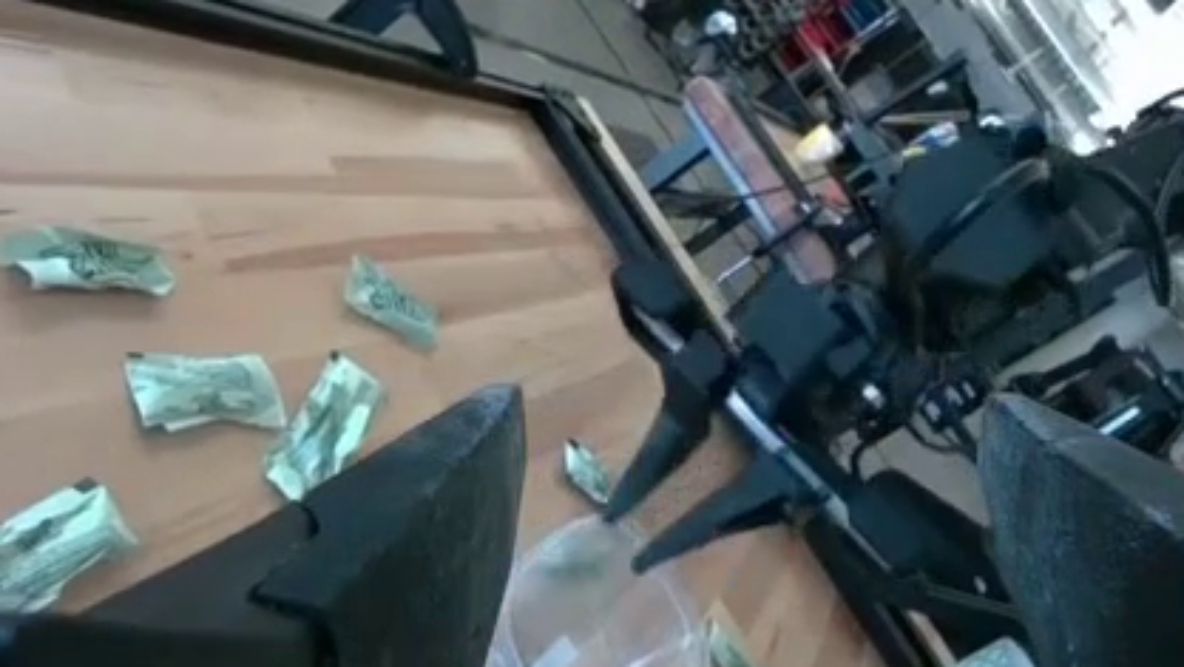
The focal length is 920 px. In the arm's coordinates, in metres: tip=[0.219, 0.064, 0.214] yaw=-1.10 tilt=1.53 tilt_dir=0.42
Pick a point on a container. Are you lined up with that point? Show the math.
Container: at (597, 659)
Spot straight below the gripper: below the picture
Error right in the picture ≈ 0.177 m
Error up in the picture ≈ 0.222 m
Picture right, in the arm's axes = (cos(yaw), sin(yaw)) = (cos(-1.10), sin(-1.10)) = (0.454, -0.891)
Picture up, in the arm's axes = (-sin(yaw), cos(yaw)) = (0.891, 0.454)
Move = error right * picture right + error up * picture up = 0.177 * (0.454, -0.891) + 0.222 * (0.891, 0.454) = (0.278, -0.057) m
Target = tip + move = (0.219, 0.064) + (0.278, -0.057) = (0.497, 0.007) m
Length of the move = sqrt(0.278^2 + (-0.057)^2) = 0.284 m
Lined up (within 0.02 m)? 0.284 >= 0.02, so no
